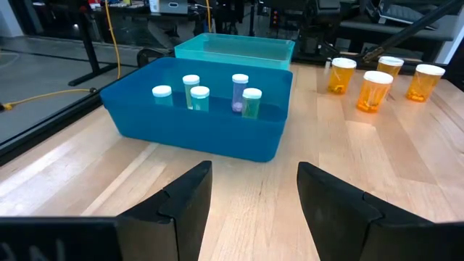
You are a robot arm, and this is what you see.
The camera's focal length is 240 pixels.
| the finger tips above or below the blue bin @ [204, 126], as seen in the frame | below |
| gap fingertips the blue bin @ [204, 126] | 19.8 centimeters |
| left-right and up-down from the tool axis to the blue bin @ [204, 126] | left: 4.9 centimeters, then down: 3.9 centimeters |
